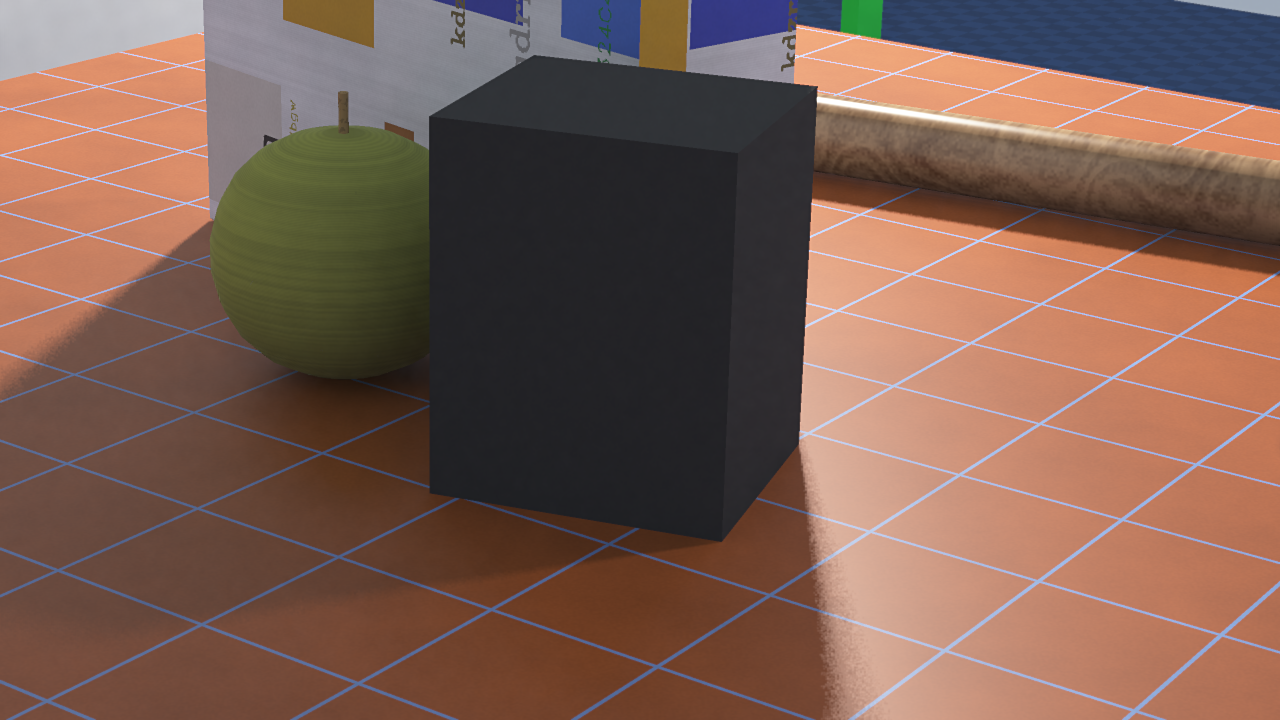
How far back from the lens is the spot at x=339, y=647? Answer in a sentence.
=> The spot at x=339, y=647 is at a depth of 50.6 centimeters.
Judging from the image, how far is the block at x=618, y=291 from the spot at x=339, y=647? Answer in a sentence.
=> The Euclidean distance from the block at x=618, y=291 to the spot at x=339, y=647 measures 9.8 centimeters.
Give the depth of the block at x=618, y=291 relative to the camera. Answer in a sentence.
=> The distance from the camera to the block at x=618, y=291 is 54.7 centimeters.
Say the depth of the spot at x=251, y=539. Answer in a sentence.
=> The spot at x=251, y=539 sits 55.3 centimeters from the camera.
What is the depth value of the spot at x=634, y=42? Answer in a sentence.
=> The spot at x=634, y=42 has a depth from the camera of 60.9 centimeters.
